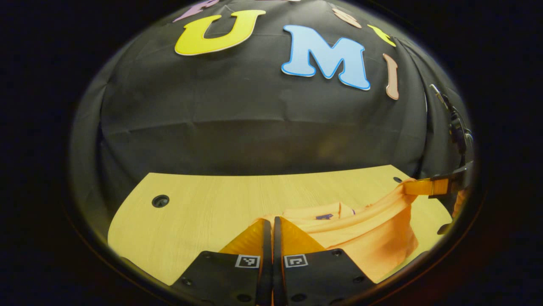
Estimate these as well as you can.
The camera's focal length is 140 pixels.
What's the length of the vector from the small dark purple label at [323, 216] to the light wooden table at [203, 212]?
about 26.7 centimeters

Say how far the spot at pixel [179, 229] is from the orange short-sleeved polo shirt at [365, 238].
about 37.6 centimeters

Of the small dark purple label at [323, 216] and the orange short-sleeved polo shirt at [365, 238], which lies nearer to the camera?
the orange short-sleeved polo shirt

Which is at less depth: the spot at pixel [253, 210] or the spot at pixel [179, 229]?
the spot at pixel [179, 229]

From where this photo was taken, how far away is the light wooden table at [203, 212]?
about 25.1 centimeters

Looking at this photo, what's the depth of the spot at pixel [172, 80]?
about 29.8 centimeters

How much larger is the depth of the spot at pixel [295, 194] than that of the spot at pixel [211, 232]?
about 13.7 centimeters

